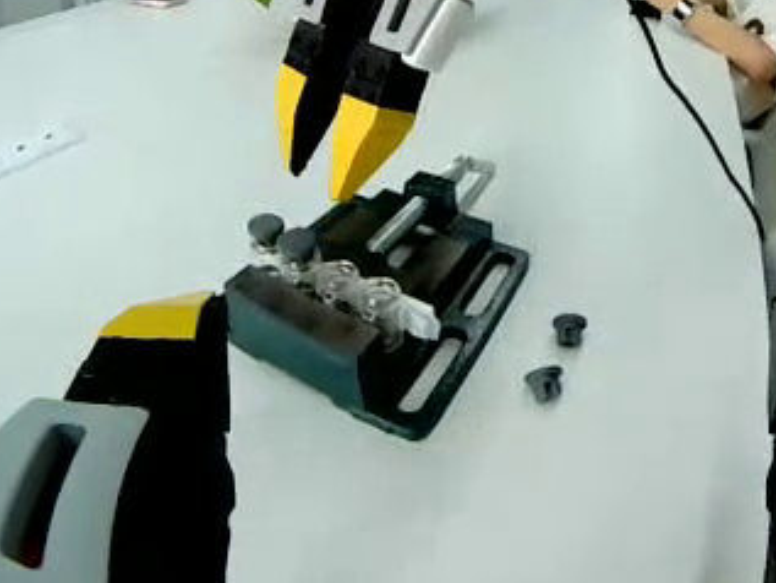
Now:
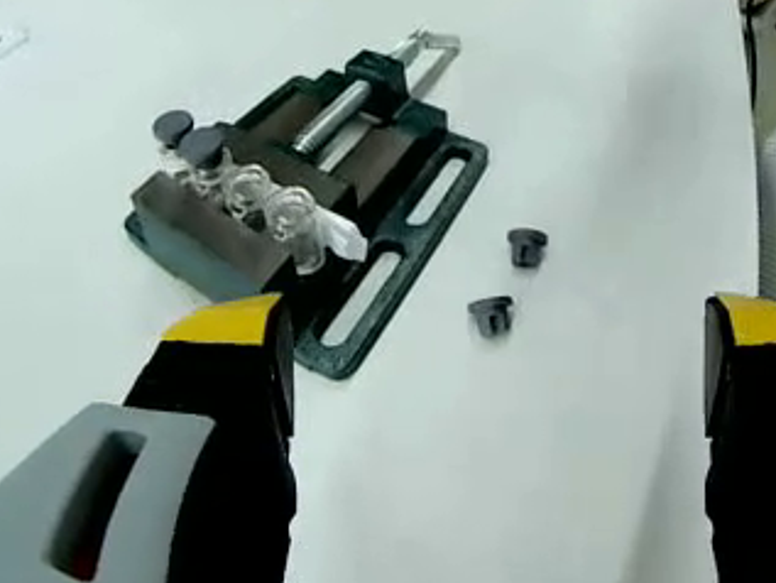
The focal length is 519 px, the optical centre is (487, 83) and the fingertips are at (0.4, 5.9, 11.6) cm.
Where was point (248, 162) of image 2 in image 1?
[337, 258]
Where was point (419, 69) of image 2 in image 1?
[464, 189]
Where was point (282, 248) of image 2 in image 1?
[371, 327]
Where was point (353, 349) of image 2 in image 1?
[428, 414]
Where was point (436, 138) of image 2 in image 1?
[484, 246]
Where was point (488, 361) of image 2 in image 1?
[545, 421]
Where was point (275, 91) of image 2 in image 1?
[336, 206]
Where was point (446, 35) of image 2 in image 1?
[484, 160]
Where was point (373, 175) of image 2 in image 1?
[436, 273]
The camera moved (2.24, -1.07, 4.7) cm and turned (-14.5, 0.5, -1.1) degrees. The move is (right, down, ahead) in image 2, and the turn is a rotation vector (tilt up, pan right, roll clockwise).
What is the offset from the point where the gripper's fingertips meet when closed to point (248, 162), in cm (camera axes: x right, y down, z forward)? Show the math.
Same point in image 1: (337, 258)
Lens distortion: too large to triangulate
Depth by eye: about 20.6 cm
Right of the camera: about -10.3 cm
Down from the camera: about 3.4 cm
Offset = (right, down, depth) - fingertips = (-10.3, 3.4, 20.6) - (0.4, 5.9, 11.6) = (-10.7, -2.5, 9.0) cm
If I closed now, would that point be between the fingertips? no
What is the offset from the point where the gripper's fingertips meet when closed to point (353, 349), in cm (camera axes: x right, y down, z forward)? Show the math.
Same point in image 1: (428, 414)
Lens distortion: too large to triangulate
Depth by eye: about 18.2 cm
Right of the camera: about -5.3 cm
Down from the camera: about 10.6 cm
Offset = (right, down, depth) - fingertips = (-5.3, 10.6, 18.2) - (0.4, 5.9, 11.6) = (-5.7, 4.7, 6.6) cm
If I closed now, would that point be between the fingertips? no
